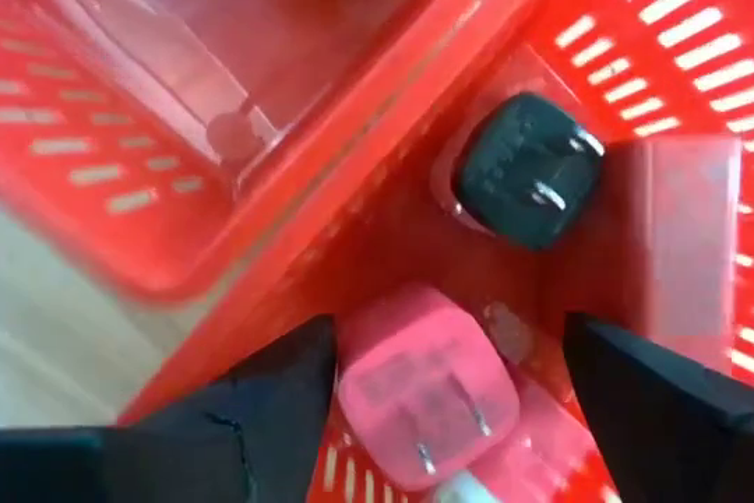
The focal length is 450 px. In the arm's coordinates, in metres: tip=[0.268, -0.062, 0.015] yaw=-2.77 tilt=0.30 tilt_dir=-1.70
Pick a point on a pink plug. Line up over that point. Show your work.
Pink plug: at (429, 384)
Spot straight below the gripper: (460, 328)
Offset right in the picture ≈ -0.011 m
Offset up in the picture ≈ -0.006 m
Picture right, in the arm's axes = (cos(yaw), sin(yaw)) = (cos(-2.77), sin(-2.77)) = (-0.932, -0.363)
Picture up, in the arm's axes = (-sin(yaw), cos(yaw)) = (0.363, -0.932)
Move = offset right × picture right + offset up × picture up = -0.011 × (-0.932, -0.363) + (-0.006) × (0.363, -0.932) = (0.008, 0.010) m
New position = tip + move = (0.268, -0.062) + (0.008, 0.010) = (0.276, -0.052) m
Length of the move = √(0.008² + 0.010²) = 0.013 m
Lined up to begin with (within 0.02 m)? 0.013 < 0.02, so yes
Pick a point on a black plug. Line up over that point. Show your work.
Black plug: at (528, 166)
Spot straight below the gripper: (460, 328)
Offset right in the picture ≈ 0.013 m
Offset up in the picture ≈ 0.038 m
Picture right, in the arm's axes = (cos(yaw), sin(yaw)) = (cos(-2.77), sin(-2.77)) = (-0.932, -0.363)
Picture up, in the arm's axes = (-sin(yaw), cos(yaw)) = (0.363, -0.932)
Move = offset right × picture right + offset up × picture up = 0.013 × (-0.932, -0.363) + 0.038 × (0.363, -0.932) = (0.002, -0.040) m
New position = tip + move = (0.268, -0.062) + (0.002, -0.040) = (0.270, -0.102) m
Length of the move = √(0.002² + (-0.040)²) = 0.040 m
Lined up to begin with (within 0.02 m)? 0.040 ≥ 0.02, so no
